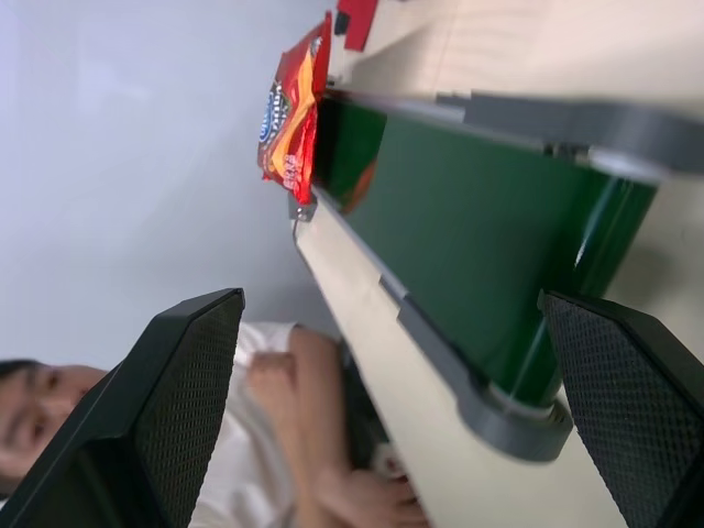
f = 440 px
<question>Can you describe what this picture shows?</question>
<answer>A sideways view shows an open black gripper near a green conveyor belt with a shiny red snack packet at its far end, and a person in a white shirt sitting nearby.</answer>
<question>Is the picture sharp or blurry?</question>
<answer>It is somewhat soft and blurry, especially in the background.</answer>
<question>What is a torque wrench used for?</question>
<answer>It is used to tighten a bolt or nut to a specific torque.</answer>
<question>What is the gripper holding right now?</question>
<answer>The gripper isn't holding anything; its jaws are open.</answer>
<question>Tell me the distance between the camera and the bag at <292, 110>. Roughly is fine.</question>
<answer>about 37 cm</answer>
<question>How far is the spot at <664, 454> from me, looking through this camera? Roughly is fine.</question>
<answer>about 6 cm</answer>
